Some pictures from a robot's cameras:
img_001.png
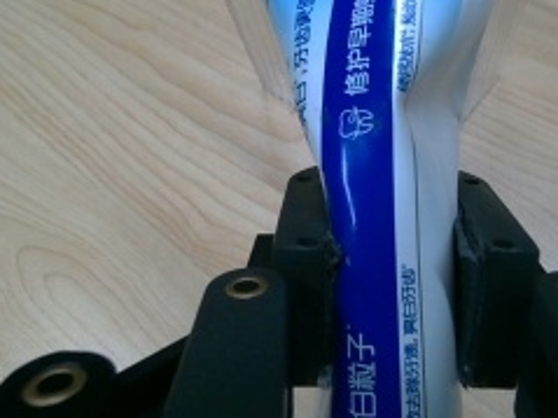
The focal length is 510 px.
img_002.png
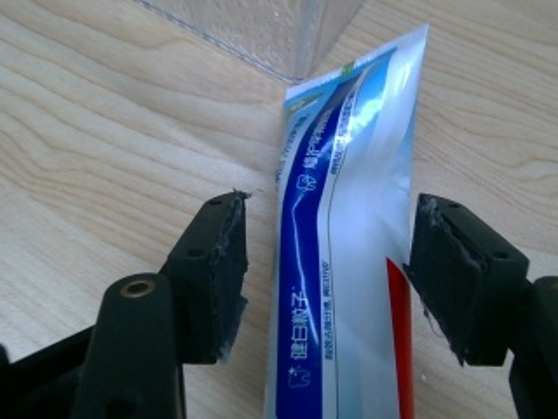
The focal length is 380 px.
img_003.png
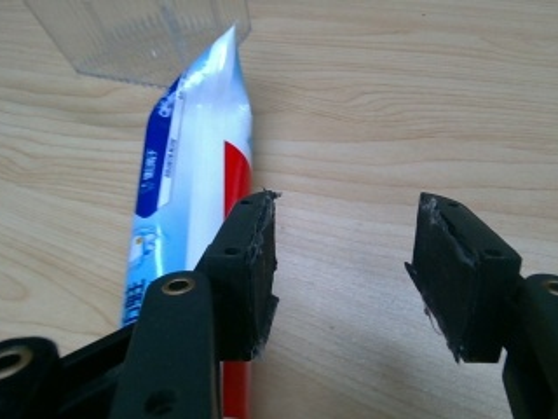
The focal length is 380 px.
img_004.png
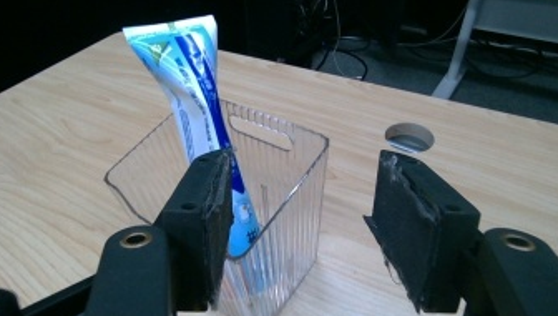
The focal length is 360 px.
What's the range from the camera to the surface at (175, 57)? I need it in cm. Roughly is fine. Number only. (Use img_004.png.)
22

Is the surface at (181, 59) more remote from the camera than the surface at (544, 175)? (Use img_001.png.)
Yes.

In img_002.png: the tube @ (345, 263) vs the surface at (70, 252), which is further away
surface at (70, 252)

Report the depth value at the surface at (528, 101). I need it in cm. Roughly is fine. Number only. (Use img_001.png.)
23

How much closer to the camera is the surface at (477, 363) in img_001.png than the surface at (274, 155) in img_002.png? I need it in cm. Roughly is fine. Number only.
7

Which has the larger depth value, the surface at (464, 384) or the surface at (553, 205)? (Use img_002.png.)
surface at (553, 205)

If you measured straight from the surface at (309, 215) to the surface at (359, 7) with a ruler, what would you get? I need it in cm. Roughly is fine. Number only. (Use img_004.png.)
176

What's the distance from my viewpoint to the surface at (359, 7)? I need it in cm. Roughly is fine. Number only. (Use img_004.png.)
177

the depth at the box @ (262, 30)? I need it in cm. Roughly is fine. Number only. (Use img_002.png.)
15

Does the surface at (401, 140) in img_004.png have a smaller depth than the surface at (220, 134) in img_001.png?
No.

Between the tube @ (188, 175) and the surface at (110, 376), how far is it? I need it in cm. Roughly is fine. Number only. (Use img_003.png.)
9

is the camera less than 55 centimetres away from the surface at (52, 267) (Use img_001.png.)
Yes.

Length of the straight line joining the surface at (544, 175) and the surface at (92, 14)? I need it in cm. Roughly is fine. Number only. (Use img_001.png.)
27

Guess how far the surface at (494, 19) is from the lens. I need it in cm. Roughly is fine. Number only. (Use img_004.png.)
139

